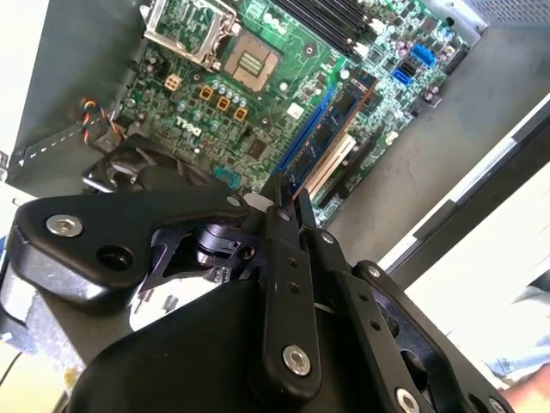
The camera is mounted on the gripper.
Q1. Need depth of point (446,81) from the camera. Give it in m.
A1. 0.312 m.

Q2. Say the depth of point (96,348). Give it in m.
A2. 0.062 m.

Q3. If you measured straight from point (446,81) to point (100,335) with a ruler, what would you get (m)?
A3. 0.344 m.

Q4. Tell me the distance from the viewpoint to point (102,195). Give it in m.
A4. 0.084 m.

Q5. I'd like to know which is nearer the camera: point (171,369) or point (438,73).
A5. Point (171,369).

Q6. From the camera, how far is point (329,86) (m)?
A6. 0.317 m.

Q7. Say whether point (100,335) is located less than 0.05 m from the camera that shot this.
A7. No.

Q8. how far is it point (171,369) to point (96,348)
Give it in m.
A8. 0.016 m.

